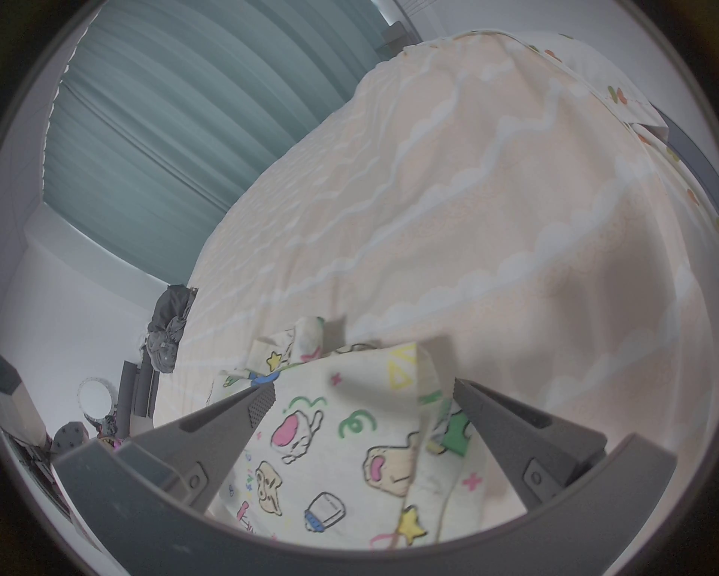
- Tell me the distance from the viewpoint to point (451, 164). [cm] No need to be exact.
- Around 13cm.
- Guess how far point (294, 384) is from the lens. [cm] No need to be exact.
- Roughly 12cm.
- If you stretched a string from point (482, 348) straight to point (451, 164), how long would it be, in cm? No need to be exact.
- It's about 14cm.
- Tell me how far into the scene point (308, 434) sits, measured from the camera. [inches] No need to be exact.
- Approximately 4in.
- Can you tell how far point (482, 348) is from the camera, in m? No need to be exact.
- That's 0.10m.
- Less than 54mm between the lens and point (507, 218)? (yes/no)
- no
